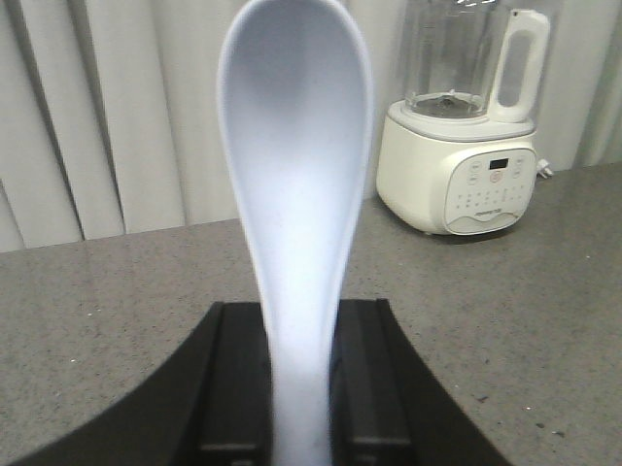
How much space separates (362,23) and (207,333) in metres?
0.697

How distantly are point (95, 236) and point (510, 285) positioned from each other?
0.610m

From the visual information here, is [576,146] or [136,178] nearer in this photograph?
[136,178]

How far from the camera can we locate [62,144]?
0.663 m

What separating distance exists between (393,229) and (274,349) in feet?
2.271

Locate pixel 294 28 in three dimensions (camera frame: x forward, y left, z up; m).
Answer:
(0.104, 0.001, 0.040)

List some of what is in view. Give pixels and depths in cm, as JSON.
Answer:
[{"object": "grey counter", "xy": [117, 292], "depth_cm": 63.6}, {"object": "spoon", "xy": [295, 193], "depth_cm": 10.9}]

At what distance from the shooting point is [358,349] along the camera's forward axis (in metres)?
0.098

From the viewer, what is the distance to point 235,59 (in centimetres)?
10.6

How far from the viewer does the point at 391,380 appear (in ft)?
0.288

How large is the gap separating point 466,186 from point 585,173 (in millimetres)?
435

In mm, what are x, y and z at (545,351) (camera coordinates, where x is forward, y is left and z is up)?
(541, -275, -156)

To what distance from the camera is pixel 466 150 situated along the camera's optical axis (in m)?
0.656

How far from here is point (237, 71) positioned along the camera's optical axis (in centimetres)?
10.7

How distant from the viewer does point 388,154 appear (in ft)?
2.509

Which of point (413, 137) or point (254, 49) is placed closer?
point (254, 49)

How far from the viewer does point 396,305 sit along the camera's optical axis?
24.00 inches
